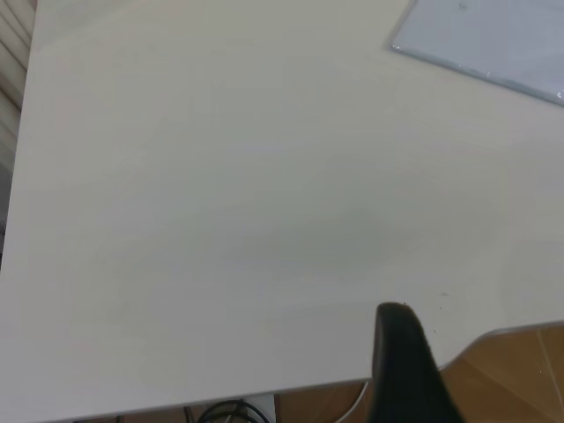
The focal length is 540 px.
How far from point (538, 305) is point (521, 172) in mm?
127

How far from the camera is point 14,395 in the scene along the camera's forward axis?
46.0 cm

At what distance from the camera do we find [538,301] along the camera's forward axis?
1.452 feet

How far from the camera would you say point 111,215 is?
1.742ft

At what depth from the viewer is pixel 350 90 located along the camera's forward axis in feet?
1.849

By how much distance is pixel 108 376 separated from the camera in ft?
1.498

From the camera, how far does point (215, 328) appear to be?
463 mm

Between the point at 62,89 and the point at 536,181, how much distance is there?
19.89 inches

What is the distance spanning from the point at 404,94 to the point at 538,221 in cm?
18.1

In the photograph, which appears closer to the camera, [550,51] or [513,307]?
[513,307]

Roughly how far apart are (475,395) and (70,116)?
0.969 m

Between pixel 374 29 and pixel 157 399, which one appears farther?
pixel 374 29

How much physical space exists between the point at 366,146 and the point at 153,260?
231 mm

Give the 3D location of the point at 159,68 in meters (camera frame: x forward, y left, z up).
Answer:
(0.608, 0.144, 0.168)

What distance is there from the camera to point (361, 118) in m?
0.546

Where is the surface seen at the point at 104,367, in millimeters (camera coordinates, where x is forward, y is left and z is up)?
(462, 156, -127)

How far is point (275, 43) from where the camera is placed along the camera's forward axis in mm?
604

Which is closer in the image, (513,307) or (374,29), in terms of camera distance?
(513,307)

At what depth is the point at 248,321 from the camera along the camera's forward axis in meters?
0.462

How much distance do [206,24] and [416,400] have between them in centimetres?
60.9

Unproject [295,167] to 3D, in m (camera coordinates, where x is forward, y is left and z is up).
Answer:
(0.530, -0.008, 0.049)
